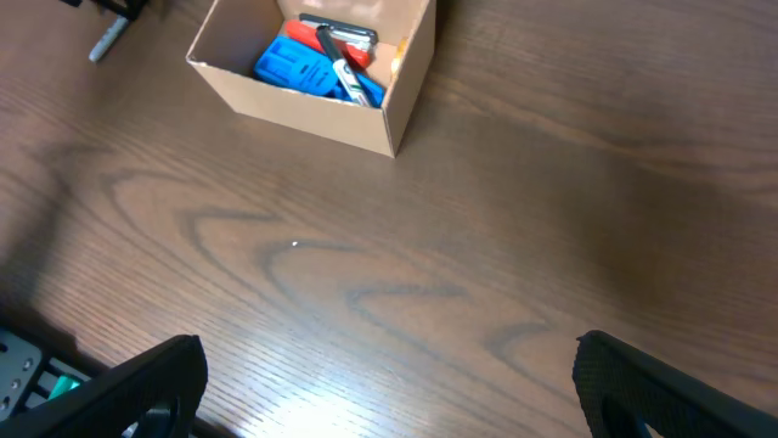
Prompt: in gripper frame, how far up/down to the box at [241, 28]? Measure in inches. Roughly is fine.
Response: 3 in up

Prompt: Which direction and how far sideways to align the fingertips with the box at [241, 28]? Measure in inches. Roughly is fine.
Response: 6 in to the left

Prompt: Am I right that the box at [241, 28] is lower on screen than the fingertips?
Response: No

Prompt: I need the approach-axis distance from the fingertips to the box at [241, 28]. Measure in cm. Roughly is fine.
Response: Roughly 38 cm

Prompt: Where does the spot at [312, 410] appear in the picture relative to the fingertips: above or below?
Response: Below

